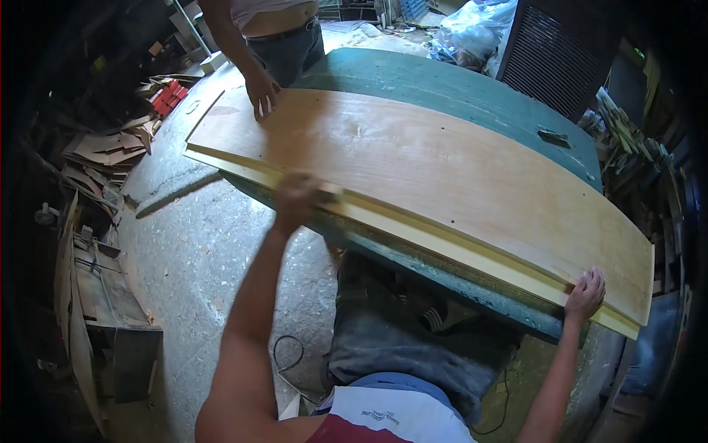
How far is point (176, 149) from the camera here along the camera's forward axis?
5.783ft

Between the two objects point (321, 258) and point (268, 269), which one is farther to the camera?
point (321, 258)

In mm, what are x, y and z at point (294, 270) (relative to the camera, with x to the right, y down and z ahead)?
(-317, 206, 1183)

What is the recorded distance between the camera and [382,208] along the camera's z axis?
0.458 m

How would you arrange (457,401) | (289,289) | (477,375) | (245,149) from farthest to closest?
(289,289), (245,149), (477,375), (457,401)

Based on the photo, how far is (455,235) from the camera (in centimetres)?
41.7

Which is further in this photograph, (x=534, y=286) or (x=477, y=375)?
(x=477, y=375)

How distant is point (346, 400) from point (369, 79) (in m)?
0.885

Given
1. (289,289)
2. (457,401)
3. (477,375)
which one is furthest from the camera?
(289,289)

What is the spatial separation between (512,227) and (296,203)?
461 mm

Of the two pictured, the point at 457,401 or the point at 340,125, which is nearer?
the point at 457,401

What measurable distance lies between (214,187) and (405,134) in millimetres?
1601

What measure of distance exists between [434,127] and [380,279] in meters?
0.413

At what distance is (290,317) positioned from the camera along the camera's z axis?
3.657 feet

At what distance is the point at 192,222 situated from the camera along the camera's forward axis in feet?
4.830

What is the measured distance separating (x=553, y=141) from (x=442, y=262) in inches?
24.45

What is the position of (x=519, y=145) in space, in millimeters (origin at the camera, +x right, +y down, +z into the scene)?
(439, -230, 448)

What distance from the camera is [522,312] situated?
37.3cm

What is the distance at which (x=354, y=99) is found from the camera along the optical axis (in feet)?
1.873

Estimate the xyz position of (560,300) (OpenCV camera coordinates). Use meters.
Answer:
(0.470, 0.153, 0.332)

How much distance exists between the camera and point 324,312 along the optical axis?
1100 mm

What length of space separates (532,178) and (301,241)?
43.77 inches

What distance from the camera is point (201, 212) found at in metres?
1.475
